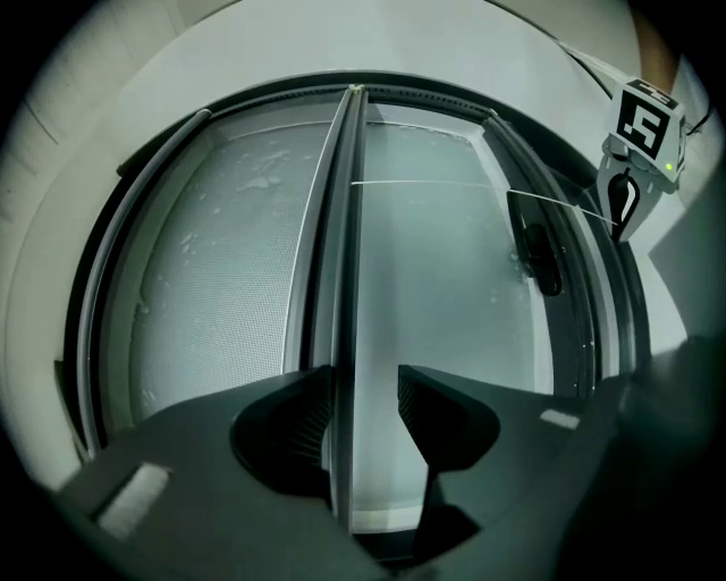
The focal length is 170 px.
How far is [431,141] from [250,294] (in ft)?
1.685

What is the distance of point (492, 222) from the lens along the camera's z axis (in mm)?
263

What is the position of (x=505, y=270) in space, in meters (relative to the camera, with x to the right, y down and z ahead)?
(0.230, -0.026, 0.238)

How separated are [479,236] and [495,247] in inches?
1.35

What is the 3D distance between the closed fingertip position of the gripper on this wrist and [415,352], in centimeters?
11.8

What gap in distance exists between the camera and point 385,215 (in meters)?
0.264

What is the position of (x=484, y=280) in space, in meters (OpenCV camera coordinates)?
(0.183, -0.008, 0.234)

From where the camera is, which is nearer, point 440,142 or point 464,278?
point 464,278

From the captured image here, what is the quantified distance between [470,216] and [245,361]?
0.429 meters

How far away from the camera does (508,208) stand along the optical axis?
0.769 feet

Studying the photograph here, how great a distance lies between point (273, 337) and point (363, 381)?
0.434 feet

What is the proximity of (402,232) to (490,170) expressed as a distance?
30.0 centimetres

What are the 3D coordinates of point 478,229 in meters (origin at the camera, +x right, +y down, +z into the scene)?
(0.194, -0.098, 0.259)

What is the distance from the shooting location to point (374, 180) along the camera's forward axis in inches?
11.27

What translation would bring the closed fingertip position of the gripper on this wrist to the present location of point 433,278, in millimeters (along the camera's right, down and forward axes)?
(89, -64, 125)

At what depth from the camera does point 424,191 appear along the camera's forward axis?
11.10 inches

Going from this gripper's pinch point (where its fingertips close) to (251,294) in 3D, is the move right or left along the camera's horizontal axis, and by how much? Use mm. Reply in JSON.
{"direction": "left", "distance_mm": 178}

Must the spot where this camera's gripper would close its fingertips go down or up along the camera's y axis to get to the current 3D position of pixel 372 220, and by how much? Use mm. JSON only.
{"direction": "up", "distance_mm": 157}

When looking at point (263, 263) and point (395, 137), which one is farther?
point (395, 137)

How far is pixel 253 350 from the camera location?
20.5cm

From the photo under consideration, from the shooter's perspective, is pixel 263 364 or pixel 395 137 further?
pixel 395 137

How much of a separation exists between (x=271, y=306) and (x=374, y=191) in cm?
25.3

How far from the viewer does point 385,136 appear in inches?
13.19

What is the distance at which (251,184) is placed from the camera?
0.946 feet

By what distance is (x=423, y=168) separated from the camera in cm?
30.2
